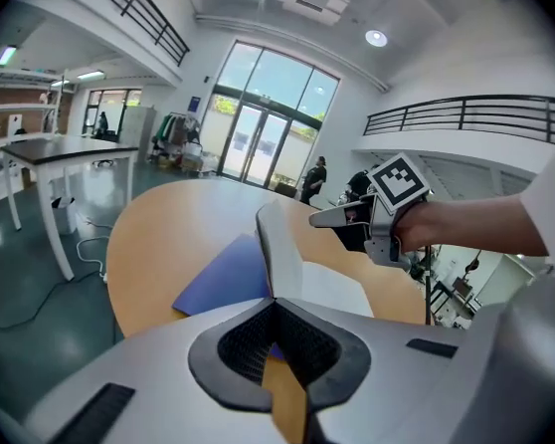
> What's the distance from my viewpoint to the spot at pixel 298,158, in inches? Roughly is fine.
The camera is 168 in from the spot at pixel 298,158.
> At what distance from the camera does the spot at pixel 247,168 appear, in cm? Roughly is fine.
427 cm from the camera.
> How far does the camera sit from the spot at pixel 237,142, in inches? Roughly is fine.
Estimated at 156 in.
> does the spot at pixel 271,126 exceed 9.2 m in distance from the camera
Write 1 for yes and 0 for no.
0
